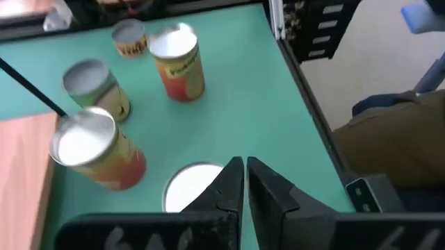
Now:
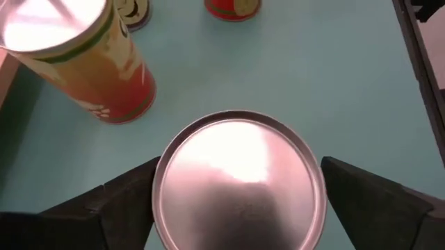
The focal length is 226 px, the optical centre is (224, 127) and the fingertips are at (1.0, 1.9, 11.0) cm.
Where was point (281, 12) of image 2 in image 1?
[219, 88]
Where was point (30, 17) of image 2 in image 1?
[73, 140]
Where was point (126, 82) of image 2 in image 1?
[129, 163]
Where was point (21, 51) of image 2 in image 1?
[73, 164]
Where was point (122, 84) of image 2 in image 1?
[127, 165]
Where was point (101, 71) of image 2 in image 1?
[116, 162]
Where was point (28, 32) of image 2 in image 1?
[75, 151]
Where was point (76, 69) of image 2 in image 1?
[104, 165]
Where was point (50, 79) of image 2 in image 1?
[86, 174]
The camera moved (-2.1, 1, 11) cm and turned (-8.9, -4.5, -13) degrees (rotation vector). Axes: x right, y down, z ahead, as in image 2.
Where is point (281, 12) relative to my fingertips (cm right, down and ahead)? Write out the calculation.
Same point in image 1: (219, 88)
Lens distortion: small
Without the rotation = (219, 88) rotated by (8.9, 4.5, 13) degrees = (250, 53)
Shift in y = 53 - 12 = 41 px
Pixels from centre = 53 - 127 = -74 px
Depth = (focal length * move down - pixels from centre * move ahead) / shift = (226 * 1 - (-74) * 11) / 41 = (226 - (-814)) / 41 = 1040 / 41 = 25.4 cm
Right of the camera = (x - centre x) * depth / focal length = (281 - 224) * 25.4 / 226 = 6.4 cm
Down from the camera = (y - centre y) * depth / focal length = (12 - 127) * 25.4 / 226 = -12.9 cm
Offset = (right, down, depth) - fingertips = (6.4, -12.9, 25.4) - (1.0, 1.9, 11.0) = (5.4, -14.8, 14.4) cm
Is that point where the fingertips would close? no
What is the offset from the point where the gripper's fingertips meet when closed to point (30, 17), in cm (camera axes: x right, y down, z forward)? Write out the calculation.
Same point in image 1: (73, 140)
Lens distortion: small
Without the rotation = (73, 140) rotated by (8.9, 4.5, 13) degrees = (100, 74)
Shift in x = 100 - 30 = 70 px
Pixels from centre = 100 - 224 = -124 px
Depth = (focal length * move right - pixels from centre * move ahead) / shift = (226 * (-2.1) - (-124) * 11) / 70 = (-474.6 - (-1364)) / 70 = 889.4 / 70 = 12.7 cm
Right of the camera: about -11.1 cm
Down from the camera: about -6.2 cm
Offset = (right, down, depth) - fingertips = (-11.1, -6.2, 12.7) - (1.0, 1.9, 11.0) = (-12.1, -8.1, 1.7) cm
Is that point where the fingertips would close? no
